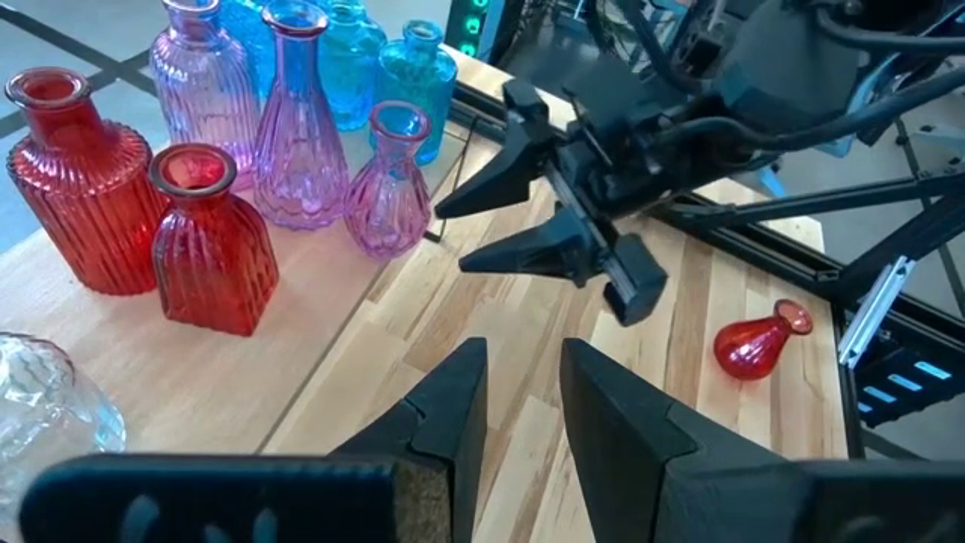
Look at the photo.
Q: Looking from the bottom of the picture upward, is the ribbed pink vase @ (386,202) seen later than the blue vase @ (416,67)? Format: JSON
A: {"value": "no"}
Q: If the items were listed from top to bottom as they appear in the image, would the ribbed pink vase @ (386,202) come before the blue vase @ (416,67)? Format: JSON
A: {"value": "no"}
